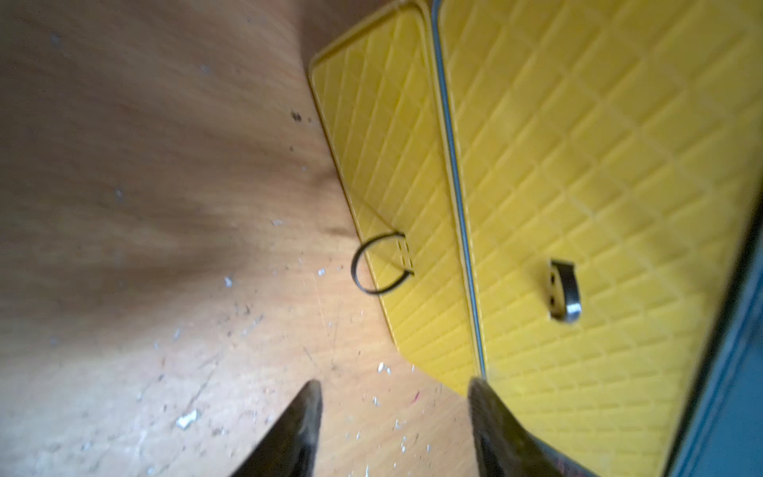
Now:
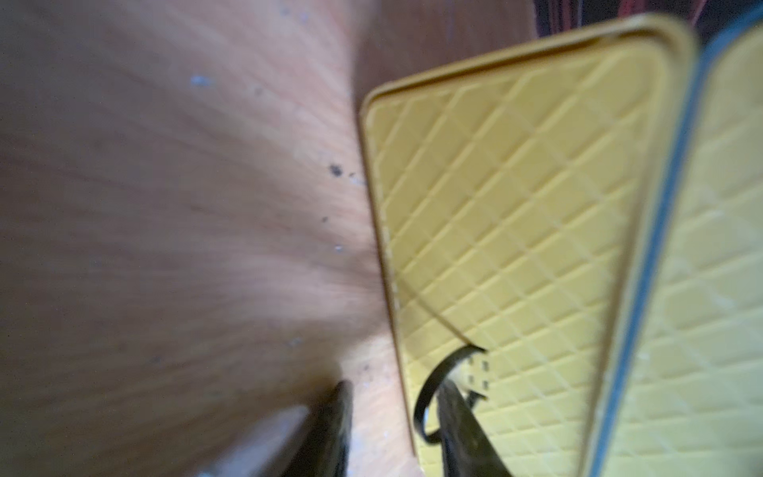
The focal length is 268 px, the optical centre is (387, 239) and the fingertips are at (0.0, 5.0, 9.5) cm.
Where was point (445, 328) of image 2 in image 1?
[382, 222]
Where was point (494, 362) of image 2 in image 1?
[410, 243]
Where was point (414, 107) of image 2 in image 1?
[333, 67]
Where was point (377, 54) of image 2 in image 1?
[322, 33]
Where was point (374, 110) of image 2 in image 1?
[314, 73]
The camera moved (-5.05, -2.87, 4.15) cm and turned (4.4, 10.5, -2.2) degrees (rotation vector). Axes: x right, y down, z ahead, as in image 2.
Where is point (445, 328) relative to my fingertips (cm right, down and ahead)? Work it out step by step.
Same point in image 1: (382, 222)
Lens distortion: small
Without the rotation = (382, 222) rotated by (-4.4, -10.5, 2.2) degrees = (332, 241)
Shift in x = 332 - 445 = -113 px
Pixels from centre = 332 - 387 = -55 px
Depth = (focal length * move right - pixels from centre * move ahead) / shift = (268 * (-5.05) - (-55) * 4.15) / (-113) = (-1353.4 - (-228.25)) / (-113) = -1125.15 / (-113) = 10.0 cm
Right of the camera ~ 2.1 cm
Down from the camera ~ 3.1 cm
From the fingertips = (right, down, depth) - fingertips = (2.1, 3.1, 10.0) - (0.0, 5.0, 9.5) = (2.1, -1.9, 0.5) cm
Between the fingers? maybe
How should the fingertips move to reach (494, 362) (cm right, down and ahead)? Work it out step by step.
Same point in image 1: (410, 243)
Lens distortion: small
Without the rotation = (410, 243) rotated by (-4.4, -10.5, 2.2) degrees = (360, 264)
Shift in x = 360 - 494 = -134 px
Pixels from centre = 360 - 387 = -27 px
Depth = (focal length * move right - pixels from centre * move ahead) / shift = (268 * (-5.05) - (-27) * 4.15) / (-134) = (-1353.4 - (-112.05)) / (-134) = -1241.35 / (-134) = 9.3 cm
Right of the camera ~ 3.7 cm
Down from the camera ~ 4.0 cm
From the fingertips = (right, down, depth) - fingertips = (3.7, 4.0, 9.3) - (0.0, 5.0, 9.5) = (3.7, -1.0, -0.2) cm
Between the fingers? maybe
